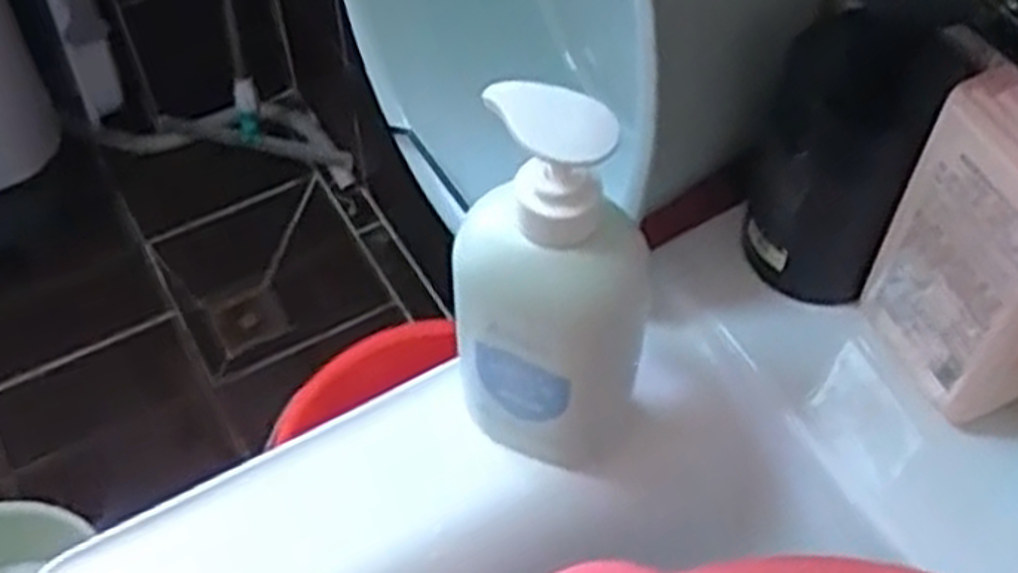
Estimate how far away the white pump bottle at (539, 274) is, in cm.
48.7
